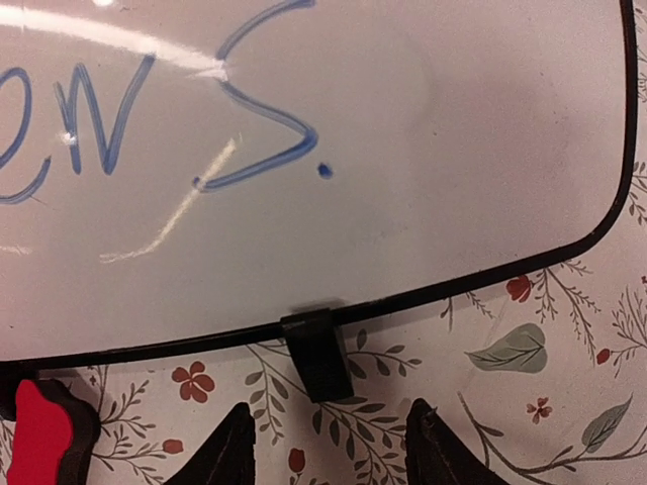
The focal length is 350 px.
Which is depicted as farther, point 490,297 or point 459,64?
point 490,297

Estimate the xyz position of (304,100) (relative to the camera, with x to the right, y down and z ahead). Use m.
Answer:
(-0.004, -0.030, 0.069)

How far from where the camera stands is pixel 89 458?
0.350ft

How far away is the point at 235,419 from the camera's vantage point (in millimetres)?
83

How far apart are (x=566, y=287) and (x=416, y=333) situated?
2.65 inches

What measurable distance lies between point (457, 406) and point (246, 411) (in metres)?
0.075

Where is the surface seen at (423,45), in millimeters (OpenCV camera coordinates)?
(21, -43, 66)

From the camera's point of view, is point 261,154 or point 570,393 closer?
point 261,154

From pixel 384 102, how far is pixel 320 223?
0.032 meters

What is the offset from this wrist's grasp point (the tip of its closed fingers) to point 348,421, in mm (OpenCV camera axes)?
(7, 11, 15)

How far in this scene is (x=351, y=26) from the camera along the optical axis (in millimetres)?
63

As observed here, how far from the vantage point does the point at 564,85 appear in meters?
0.070

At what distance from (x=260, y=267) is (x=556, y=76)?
0.094 meters

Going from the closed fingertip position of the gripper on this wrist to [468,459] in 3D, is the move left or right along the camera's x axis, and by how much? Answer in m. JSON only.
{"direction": "right", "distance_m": 0.030}

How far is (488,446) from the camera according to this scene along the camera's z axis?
0.333 feet

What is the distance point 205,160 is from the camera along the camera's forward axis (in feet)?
0.240

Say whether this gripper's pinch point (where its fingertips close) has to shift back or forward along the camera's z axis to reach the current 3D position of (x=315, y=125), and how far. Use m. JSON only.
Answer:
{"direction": "back", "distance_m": 0.021}

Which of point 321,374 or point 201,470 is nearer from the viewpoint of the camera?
point 201,470

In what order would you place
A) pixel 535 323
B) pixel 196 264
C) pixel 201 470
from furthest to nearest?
pixel 535 323 → pixel 196 264 → pixel 201 470

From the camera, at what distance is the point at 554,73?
0.226 feet

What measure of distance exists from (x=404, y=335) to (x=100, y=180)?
106mm

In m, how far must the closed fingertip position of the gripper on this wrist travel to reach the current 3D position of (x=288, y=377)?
0.026

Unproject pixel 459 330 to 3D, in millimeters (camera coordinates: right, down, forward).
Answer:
(48, 32, 115)

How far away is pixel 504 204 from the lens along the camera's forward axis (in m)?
0.085

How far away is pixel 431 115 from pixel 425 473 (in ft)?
0.307

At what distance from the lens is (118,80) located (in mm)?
62

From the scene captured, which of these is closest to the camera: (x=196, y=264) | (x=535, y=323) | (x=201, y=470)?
(x=201, y=470)
